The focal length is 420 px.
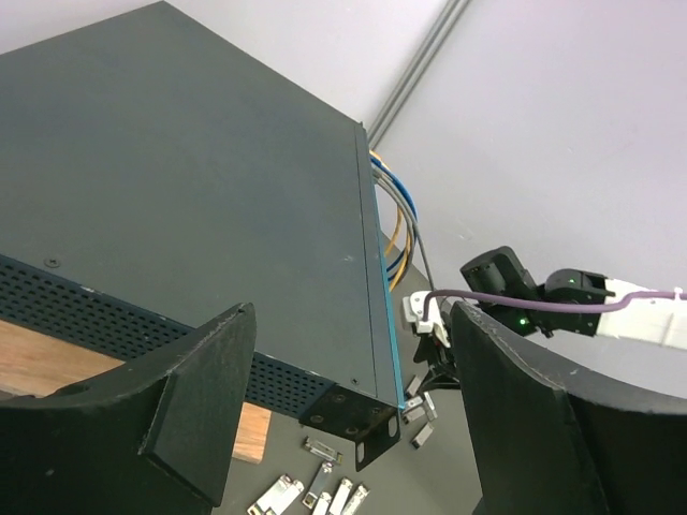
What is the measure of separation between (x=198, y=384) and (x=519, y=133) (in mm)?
895

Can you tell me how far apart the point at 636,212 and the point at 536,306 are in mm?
418

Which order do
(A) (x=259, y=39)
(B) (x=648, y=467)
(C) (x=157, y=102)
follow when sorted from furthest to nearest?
(A) (x=259, y=39) > (C) (x=157, y=102) > (B) (x=648, y=467)

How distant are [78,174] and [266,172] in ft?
0.471

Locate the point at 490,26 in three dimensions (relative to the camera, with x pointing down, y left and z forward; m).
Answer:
(-0.473, -0.287, 0.846)

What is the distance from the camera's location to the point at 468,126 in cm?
91.1

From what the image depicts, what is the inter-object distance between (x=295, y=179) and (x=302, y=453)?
35.2 cm

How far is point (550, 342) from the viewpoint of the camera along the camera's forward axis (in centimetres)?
89.5

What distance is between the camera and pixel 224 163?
1.029 feet

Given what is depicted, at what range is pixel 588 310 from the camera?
1.572 feet

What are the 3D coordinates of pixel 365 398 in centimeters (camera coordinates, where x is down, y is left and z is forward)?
(7.7, -0.9, 23.0)

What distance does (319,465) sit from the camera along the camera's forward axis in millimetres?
523

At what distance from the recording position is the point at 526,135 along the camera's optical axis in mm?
846

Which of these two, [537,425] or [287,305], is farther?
[287,305]

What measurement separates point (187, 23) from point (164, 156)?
0.298 meters

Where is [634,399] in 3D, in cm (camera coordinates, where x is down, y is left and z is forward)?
(2.2, -4.5, 6.5)

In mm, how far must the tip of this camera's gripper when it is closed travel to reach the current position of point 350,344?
107

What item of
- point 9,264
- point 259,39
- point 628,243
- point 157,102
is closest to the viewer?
point 9,264

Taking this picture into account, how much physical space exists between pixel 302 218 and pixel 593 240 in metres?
0.706

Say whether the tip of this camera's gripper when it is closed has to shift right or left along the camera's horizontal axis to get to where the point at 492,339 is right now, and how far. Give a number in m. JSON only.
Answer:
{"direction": "right", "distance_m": 0.035}

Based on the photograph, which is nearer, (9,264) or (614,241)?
(9,264)

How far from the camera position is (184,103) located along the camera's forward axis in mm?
343

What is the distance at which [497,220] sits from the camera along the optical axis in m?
0.913

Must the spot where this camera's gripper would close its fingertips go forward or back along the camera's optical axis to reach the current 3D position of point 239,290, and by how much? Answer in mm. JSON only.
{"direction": "forward", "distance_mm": 81}

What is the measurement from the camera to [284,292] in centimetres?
25.0

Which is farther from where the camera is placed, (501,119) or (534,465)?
(501,119)

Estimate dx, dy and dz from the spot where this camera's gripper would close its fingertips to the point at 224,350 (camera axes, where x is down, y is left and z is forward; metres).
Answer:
(0.006, 0.035, -0.033)
